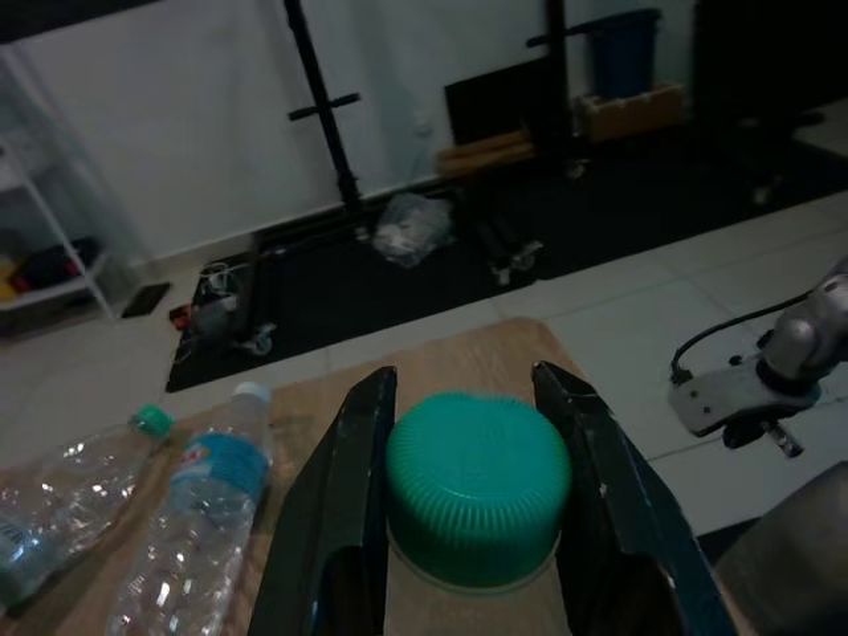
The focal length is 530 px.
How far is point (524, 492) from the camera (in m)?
0.072
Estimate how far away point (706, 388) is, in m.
0.505
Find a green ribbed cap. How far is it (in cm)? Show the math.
Pixel: (478, 467)
Edge pixels: (478, 396), (478, 587)
Apparent span = 587 - 396 = 191 px
True span ≈ 2.8 cm
Distance = focal length * true span / apparent span = 530 * 2.8 / 191 = 7.8 cm
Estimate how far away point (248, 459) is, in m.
0.345
